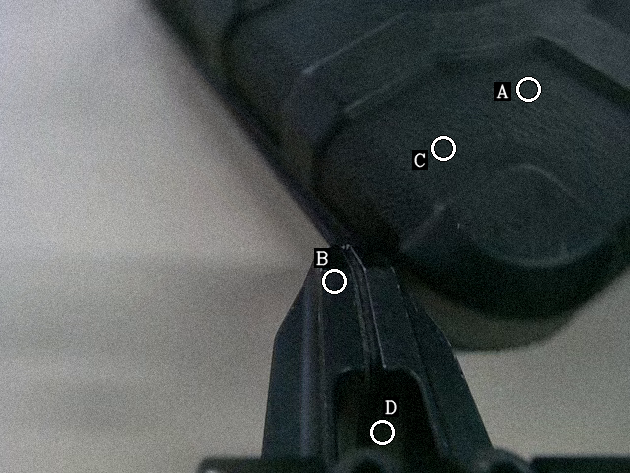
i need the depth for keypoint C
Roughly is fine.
8 cm

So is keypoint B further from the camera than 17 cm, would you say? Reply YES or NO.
NO

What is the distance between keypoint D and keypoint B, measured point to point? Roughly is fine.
3 cm

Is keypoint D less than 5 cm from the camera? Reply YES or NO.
NO

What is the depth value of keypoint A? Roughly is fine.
9 cm

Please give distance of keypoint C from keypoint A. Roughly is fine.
3 cm

